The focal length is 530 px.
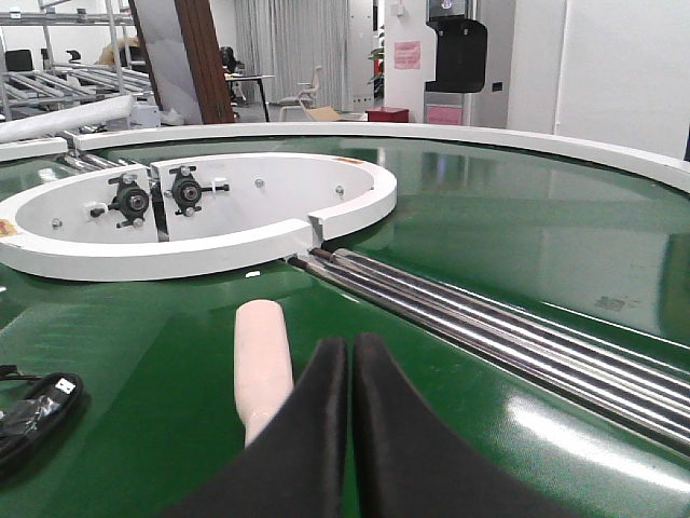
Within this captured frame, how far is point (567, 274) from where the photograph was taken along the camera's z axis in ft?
2.02

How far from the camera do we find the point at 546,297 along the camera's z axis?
566mm

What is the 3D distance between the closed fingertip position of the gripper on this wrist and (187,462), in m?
0.28

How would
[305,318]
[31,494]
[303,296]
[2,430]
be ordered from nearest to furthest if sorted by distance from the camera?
[31,494], [2,430], [305,318], [303,296]

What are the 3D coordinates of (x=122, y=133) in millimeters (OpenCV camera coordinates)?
(-641, -316, 1549)

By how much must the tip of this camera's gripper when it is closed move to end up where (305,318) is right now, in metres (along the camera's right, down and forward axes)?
(-0.039, 0.047, 0.415)

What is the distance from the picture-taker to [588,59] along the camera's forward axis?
10.543ft

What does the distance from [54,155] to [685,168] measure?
1460 mm

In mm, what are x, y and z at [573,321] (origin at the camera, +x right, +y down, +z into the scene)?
(219, 75, 513)

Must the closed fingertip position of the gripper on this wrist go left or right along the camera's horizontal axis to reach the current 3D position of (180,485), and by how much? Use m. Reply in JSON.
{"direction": "left", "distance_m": 0.102}

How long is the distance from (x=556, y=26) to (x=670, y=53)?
26.34 inches

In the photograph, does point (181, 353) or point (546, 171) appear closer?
point (181, 353)

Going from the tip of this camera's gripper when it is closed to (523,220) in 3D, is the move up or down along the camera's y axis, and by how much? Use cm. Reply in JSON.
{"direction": "up", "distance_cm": 6.3}

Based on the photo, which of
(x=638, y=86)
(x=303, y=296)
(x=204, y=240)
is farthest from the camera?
(x=638, y=86)

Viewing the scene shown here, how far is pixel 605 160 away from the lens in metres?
1.12

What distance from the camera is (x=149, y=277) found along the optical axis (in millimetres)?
619

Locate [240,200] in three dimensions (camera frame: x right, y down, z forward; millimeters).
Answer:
(-226, -92, 1166)

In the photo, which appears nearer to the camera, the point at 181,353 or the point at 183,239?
the point at 181,353

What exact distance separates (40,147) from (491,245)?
124.4 cm

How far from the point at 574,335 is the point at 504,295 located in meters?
0.10

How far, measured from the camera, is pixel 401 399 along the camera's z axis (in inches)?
3.48

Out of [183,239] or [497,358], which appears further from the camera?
[183,239]

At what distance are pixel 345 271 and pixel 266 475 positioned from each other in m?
0.58

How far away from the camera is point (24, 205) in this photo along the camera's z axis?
2.698 ft

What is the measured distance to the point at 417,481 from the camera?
6.5 cm

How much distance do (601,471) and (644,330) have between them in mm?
211

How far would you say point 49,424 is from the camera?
1.216 feet
